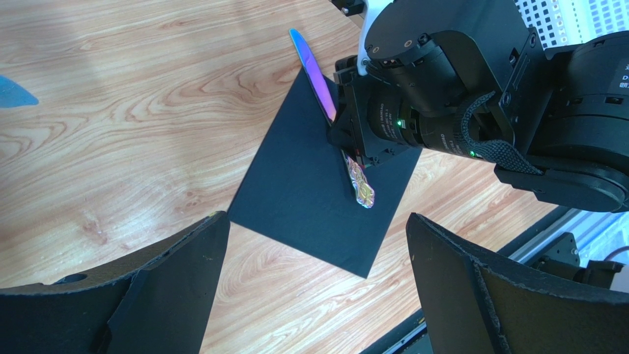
The point at <124, 31> sits 31 centimetres from the camera.
Relative to the camera, the point at <376, 119> sits at a depth of 27 centimetres.
The camera is separated from the point at <576, 148> by 15 centimetres.
Measured from the camera, the point at <153, 84> is 32 centimetres away.
From the lens, the point at <94, 43> is about 30 centimetres away.
Looking through the camera, the point at <500, 336> is about 7 centimetres away.
Along the camera's viewing axis, the point at <475, 268> is 9 centimetres out.
Straight-line distance, the point at <153, 84> to the point at <500, 336>: 35 centimetres.
